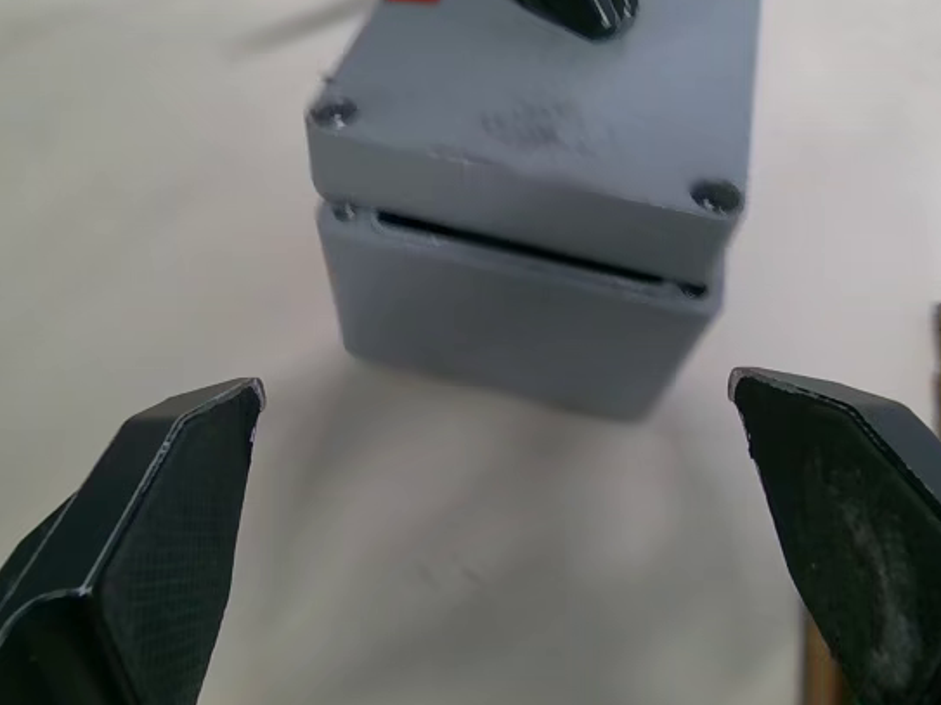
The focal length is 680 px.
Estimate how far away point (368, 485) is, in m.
0.142
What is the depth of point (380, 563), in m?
0.134
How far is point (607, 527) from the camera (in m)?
0.137
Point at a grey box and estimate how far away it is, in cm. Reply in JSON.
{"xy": [475, 116], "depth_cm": 11.2}
